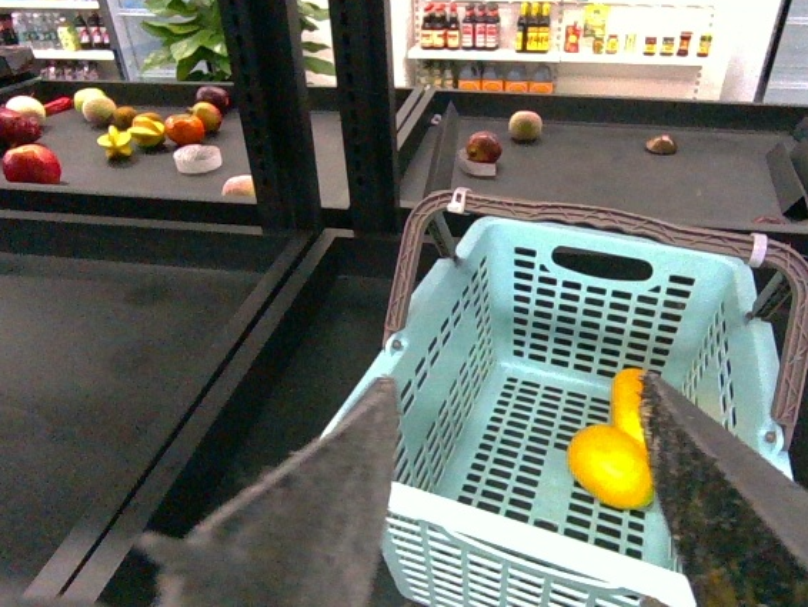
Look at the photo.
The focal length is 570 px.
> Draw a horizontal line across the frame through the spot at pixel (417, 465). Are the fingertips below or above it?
above
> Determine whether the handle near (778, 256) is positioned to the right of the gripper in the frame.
yes
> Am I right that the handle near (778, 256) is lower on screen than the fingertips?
no
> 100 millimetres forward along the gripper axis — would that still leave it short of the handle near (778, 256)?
yes
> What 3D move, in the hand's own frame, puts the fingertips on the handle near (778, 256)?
right: 200 millimetres, down: 105 millimetres and forward: 244 millimetres
